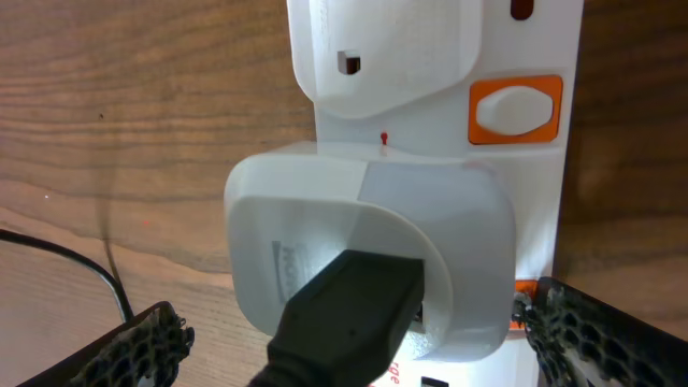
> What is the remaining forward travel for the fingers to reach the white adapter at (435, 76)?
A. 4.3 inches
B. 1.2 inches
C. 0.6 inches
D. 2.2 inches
C.
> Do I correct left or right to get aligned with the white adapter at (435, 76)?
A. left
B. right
B.
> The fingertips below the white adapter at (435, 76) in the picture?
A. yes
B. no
A.
